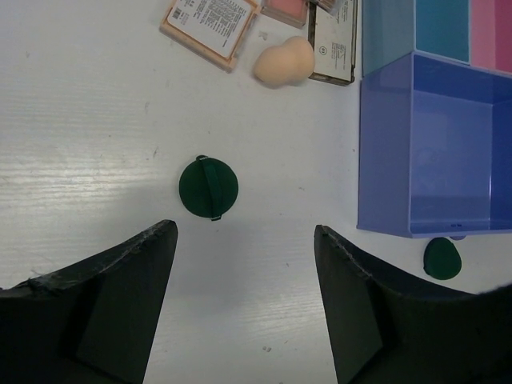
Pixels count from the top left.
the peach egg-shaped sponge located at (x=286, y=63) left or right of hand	right
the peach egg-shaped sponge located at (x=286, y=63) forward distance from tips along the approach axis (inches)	7.2
